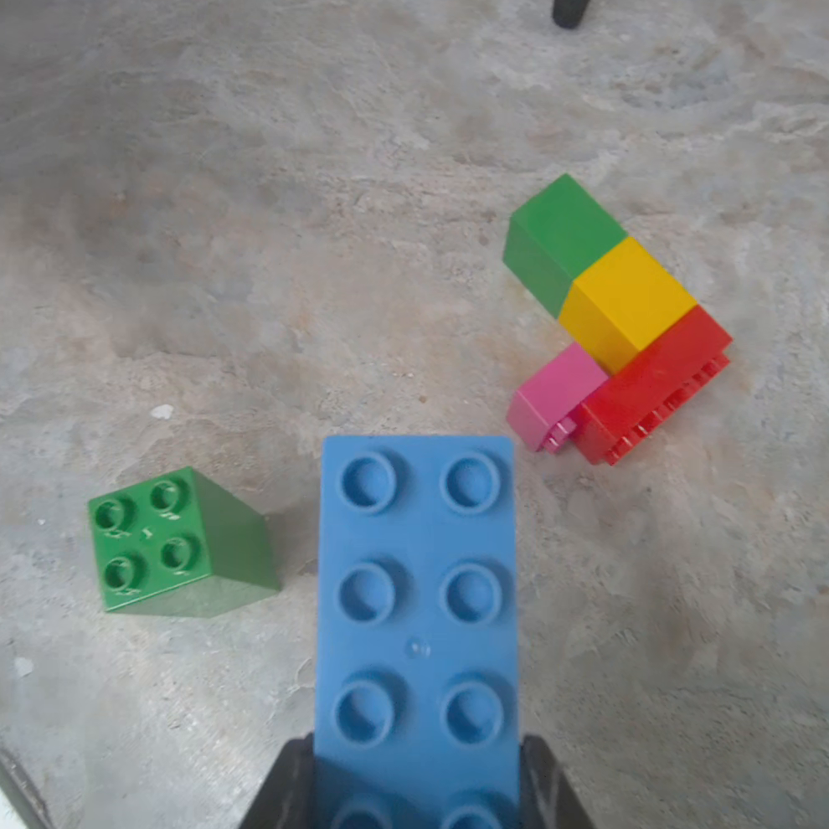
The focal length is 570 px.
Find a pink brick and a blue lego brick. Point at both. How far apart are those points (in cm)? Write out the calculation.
Pink brick: pixel (570, 378), depth ≈ 22.3 cm
Blue lego brick: pixel (419, 517), depth ≈ 9.4 cm
Gap in the image plane ≈ 7.0 cm
Depth gap = 22.3 − 9.4 = 12.9 cm
Total distance = √(gap in the image plane² + depth gap²) = √(7.0² + 12.9²) = 14.7 cm
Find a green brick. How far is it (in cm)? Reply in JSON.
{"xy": [179, 542], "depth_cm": 16.3}
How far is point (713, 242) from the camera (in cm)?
27.4
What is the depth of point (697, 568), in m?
0.231
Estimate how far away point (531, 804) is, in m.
0.080
